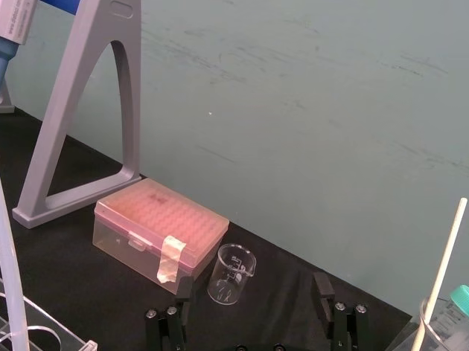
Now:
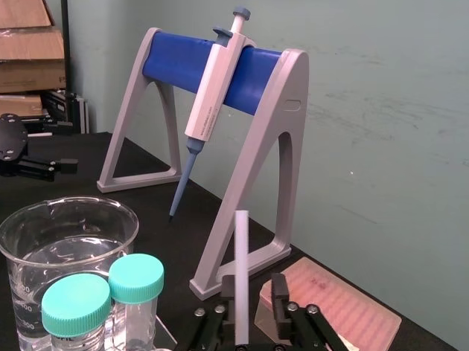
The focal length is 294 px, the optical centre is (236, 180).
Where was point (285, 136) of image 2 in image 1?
[119, 47]
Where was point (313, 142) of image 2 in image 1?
[173, 81]
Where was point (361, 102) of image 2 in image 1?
[217, 42]
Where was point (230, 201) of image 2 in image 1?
[54, 113]
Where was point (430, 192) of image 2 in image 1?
[273, 130]
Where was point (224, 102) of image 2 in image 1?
out of view
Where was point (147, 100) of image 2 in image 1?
out of view
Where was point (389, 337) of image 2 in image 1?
[217, 235]
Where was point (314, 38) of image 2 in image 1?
out of view
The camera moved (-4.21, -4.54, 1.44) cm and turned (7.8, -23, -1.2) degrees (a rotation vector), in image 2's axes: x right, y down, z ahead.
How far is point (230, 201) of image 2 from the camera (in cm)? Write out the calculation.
Same point in image 1: (54, 113)
Lens distortion: small
Without the rotation = (54, 113) rotated by (-7.8, 23, 1.2) degrees = (194, 159)
Shift in y = 159 - 201 = -42 px
Pixels from centre = 159 - 180 = -21 px
Depth = (focal length * move down - pixels from centre * move ahead) / shift = (294 * (-4.54) - (-21) * 1.44) / (-42) = (-1334.76 - (-30.24)) / (-42) = -1304.52 / (-42) = 31.1 cm
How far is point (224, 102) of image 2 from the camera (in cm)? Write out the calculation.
Same point in image 1: out of view, so can't triangulate
Depth ≈ 33.6 cm
